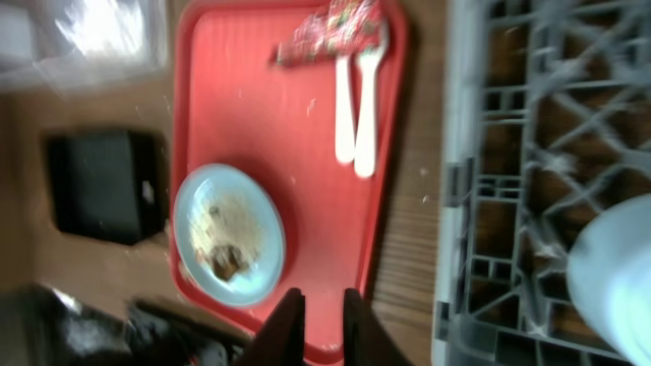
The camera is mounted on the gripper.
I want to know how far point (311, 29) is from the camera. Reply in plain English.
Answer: The distance between the lens and point (311, 29) is 33.9cm.
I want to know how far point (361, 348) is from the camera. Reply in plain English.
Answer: The distance between the lens and point (361, 348) is 6.0cm.
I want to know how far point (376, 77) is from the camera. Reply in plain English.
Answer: The distance between the lens and point (376, 77) is 31.9cm.
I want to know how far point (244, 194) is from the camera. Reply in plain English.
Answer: The distance between the lens and point (244, 194) is 40.9cm.
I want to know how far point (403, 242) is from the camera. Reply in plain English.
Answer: The distance between the lens and point (403, 242) is 33.1cm.
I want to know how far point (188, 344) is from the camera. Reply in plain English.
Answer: The distance between the lens and point (188, 344) is 47.0cm.
